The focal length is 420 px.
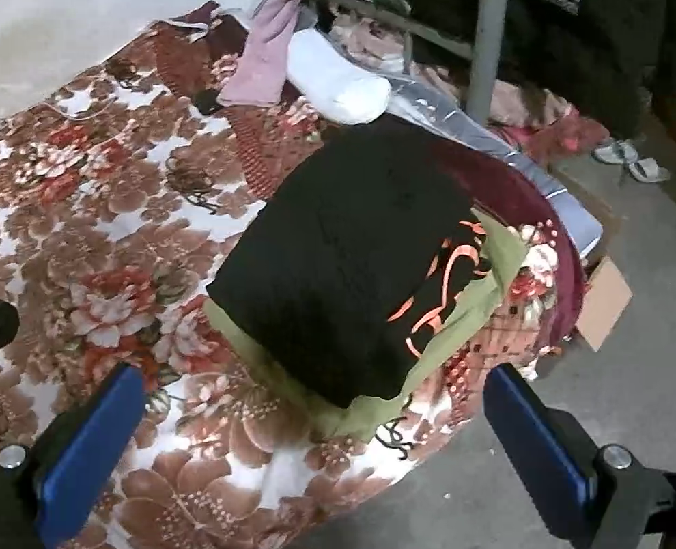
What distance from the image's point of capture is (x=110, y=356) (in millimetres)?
562

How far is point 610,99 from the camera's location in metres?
0.504

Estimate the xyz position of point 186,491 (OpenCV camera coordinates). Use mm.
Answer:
(-185, 274, 448)

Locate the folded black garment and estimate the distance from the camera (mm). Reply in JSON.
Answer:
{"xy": [345, 261], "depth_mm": 446}

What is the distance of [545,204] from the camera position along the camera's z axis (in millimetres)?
579

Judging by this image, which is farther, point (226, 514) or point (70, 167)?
point (70, 167)

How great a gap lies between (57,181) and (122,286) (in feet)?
1.372

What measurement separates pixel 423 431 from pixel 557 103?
0.732 metres

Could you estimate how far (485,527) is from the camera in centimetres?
85.1

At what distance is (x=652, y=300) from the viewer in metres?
1.174

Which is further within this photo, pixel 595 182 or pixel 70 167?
pixel 595 182

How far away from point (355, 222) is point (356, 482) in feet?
1.095

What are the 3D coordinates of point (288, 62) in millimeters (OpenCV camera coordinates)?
(-115, -507, 907)

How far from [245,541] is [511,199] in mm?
606

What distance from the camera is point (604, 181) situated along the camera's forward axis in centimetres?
151.1

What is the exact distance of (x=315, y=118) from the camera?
0.839 metres

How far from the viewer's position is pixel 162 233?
70.8 cm

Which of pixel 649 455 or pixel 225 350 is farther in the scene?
pixel 649 455
